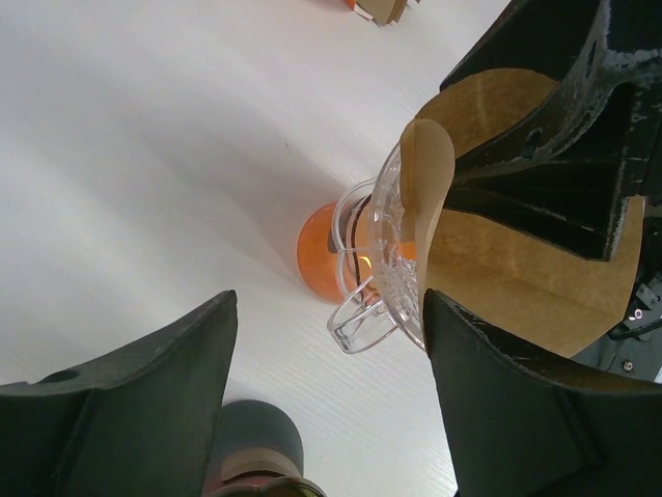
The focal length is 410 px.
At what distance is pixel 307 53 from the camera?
355 millimetres

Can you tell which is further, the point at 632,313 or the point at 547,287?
the point at 632,313

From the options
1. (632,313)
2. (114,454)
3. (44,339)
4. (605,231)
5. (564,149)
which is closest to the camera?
(114,454)

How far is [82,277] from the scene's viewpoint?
0.302 meters

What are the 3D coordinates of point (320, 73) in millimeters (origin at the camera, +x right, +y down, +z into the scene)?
(-10, -154, 357)

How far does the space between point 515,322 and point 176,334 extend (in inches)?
4.87

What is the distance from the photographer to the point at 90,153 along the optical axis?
1.012ft

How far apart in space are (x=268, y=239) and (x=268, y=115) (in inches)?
4.12

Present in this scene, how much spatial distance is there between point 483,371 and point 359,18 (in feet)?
1.204

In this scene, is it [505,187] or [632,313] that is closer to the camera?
[505,187]

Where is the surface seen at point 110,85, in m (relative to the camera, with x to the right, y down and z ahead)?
(-0.171, -0.127, 0.315)

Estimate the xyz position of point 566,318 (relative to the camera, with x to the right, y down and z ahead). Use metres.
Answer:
(0.090, 0.027, 0.153)

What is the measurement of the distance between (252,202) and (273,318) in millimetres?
97

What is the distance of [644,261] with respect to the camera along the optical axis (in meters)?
0.417

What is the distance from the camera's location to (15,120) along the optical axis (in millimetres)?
298

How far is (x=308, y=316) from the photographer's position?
0.342m

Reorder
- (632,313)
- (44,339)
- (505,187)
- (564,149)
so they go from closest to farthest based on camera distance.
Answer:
(564,149) < (505,187) < (44,339) < (632,313)

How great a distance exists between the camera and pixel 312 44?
35.7cm

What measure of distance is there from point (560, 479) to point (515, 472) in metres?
0.013

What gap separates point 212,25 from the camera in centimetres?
33.6

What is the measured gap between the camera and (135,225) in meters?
0.313

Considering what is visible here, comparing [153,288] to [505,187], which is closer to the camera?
[505,187]

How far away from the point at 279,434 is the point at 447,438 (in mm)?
202
